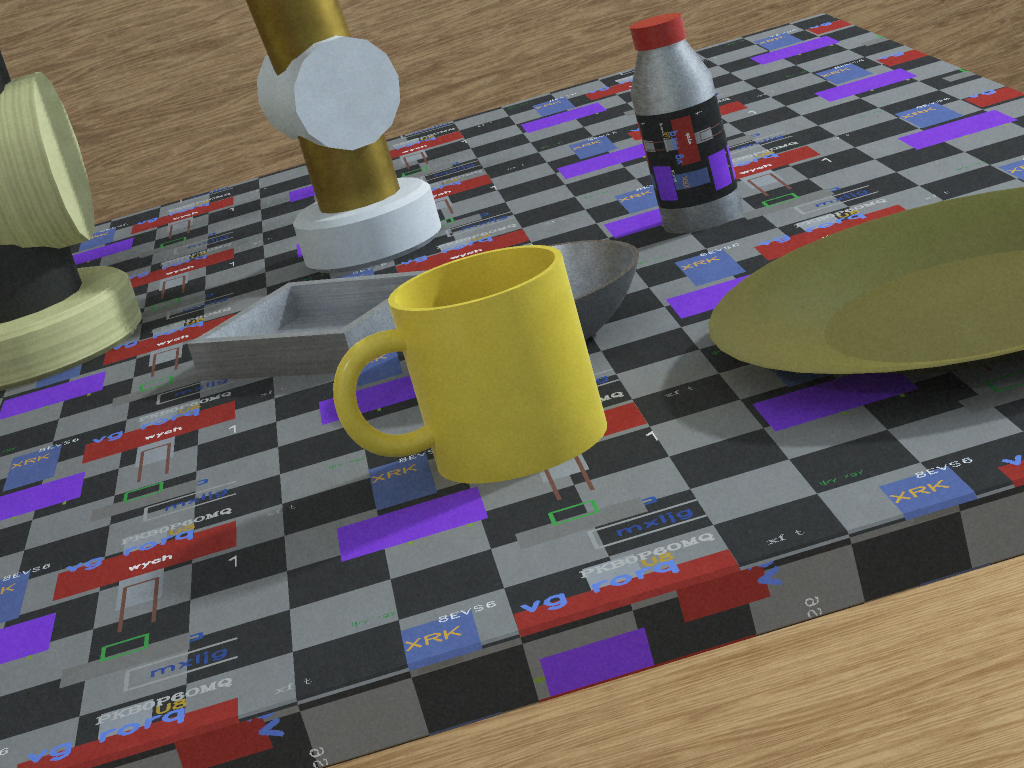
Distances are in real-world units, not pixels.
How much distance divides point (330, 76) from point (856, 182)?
0.331 meters

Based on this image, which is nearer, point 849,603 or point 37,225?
point 849,603

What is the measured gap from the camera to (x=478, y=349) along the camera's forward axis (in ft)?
2.859

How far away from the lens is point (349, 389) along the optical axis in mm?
889

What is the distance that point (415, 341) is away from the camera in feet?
2.901

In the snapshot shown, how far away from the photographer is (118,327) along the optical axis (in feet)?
4.230

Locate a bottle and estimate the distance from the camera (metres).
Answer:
(681, 129), 1.167 metres

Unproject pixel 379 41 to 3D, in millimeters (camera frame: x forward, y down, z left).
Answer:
(3332, -552, 214)

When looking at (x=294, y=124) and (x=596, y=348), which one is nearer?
(x=596, y=348)

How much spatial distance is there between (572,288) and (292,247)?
0.377m

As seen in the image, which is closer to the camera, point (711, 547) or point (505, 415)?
point (711, 547)

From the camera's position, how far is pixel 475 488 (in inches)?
35.10

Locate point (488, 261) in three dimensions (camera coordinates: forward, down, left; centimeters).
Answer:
(93.7, -5.6, 1.1)

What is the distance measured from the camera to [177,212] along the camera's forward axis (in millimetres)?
1647

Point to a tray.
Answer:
[298, 314]

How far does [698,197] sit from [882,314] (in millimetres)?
247

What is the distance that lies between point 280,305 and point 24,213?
0.562ft

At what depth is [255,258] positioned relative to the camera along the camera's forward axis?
1.420 metres

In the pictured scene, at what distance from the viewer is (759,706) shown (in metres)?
2.067
